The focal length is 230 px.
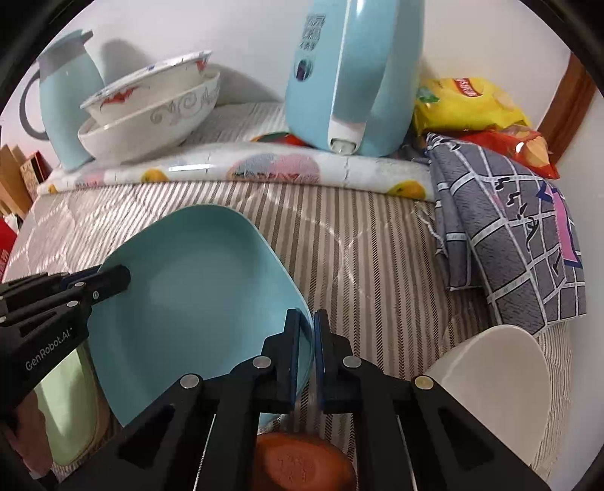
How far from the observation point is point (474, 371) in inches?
4.03

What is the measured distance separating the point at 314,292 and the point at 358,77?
14.6 centimetres

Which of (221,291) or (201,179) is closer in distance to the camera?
(221,291)

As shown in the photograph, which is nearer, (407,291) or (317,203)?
(407,291)

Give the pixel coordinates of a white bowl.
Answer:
(498,393)

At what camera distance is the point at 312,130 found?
8.10 inches

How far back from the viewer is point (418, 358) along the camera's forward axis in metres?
0.14

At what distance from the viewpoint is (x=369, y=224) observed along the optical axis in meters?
0.19

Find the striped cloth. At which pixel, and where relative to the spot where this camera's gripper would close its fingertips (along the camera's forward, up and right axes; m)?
(359,241), offset (0.051, 0.049, 0.040)

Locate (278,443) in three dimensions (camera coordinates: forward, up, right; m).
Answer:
(0.085, -0.090, -0.014)

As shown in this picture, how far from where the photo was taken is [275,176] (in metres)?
0.19

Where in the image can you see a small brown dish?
[302, 464]

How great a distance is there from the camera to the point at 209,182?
20.1 centimetres

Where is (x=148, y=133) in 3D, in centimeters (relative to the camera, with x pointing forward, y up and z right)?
(16.1, 11.9, -15.2)

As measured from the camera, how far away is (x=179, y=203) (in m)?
0.19

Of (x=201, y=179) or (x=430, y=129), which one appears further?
(x=430, y=129)

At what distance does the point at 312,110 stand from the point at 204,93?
0.12m

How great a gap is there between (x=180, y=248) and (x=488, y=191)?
23.6cm

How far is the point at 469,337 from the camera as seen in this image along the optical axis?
0.478ft

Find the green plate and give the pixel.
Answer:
[71,411]

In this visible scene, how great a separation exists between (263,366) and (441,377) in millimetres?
77
